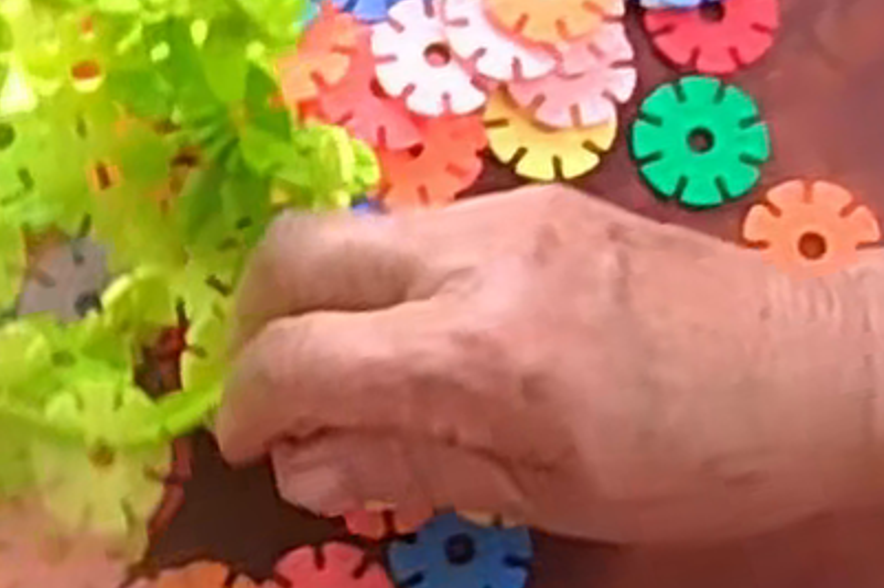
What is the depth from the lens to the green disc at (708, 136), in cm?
40.6
